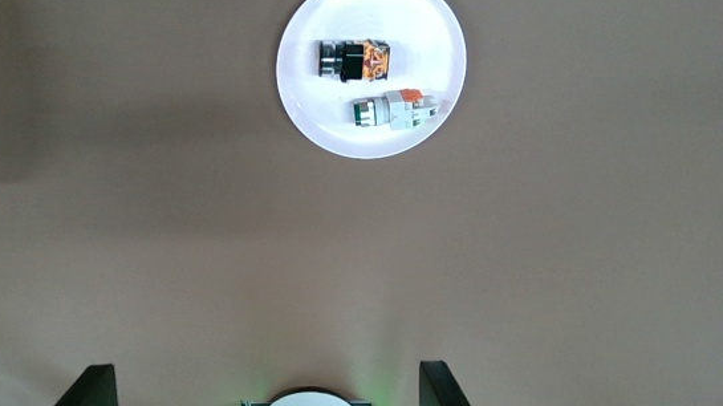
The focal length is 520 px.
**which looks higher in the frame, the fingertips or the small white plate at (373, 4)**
the small white plate at (373, 4)

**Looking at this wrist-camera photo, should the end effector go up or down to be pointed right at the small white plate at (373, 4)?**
up

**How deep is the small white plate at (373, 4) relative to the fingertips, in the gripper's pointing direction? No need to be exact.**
14in

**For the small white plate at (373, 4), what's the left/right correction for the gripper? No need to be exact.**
right: 3in

